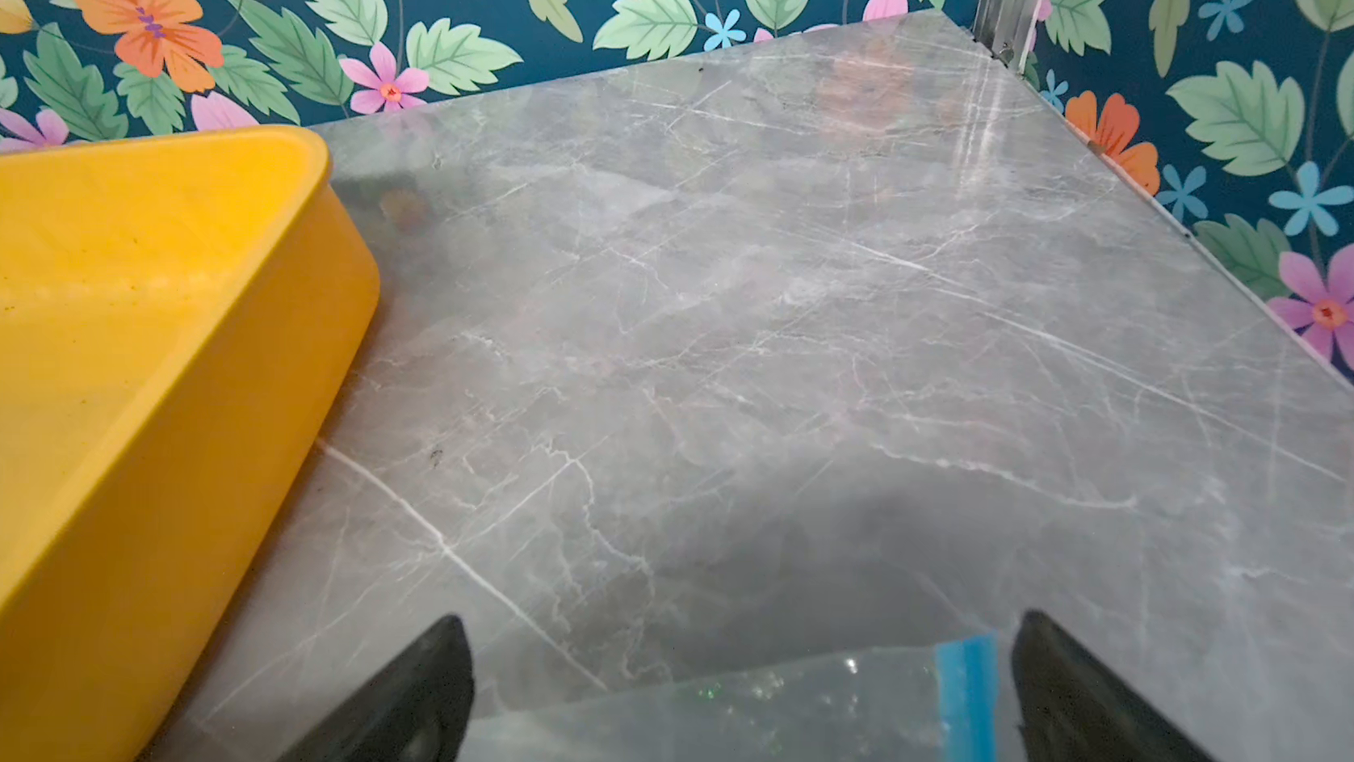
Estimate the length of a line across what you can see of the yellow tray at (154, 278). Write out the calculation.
Real span ≈ 21.0 cm
Opposite edges: (152, 139), (152, 733)
Span in pixels = 733 − 139 = 594 px
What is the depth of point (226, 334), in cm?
16.0
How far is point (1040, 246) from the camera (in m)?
0.247
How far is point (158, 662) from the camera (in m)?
0.149
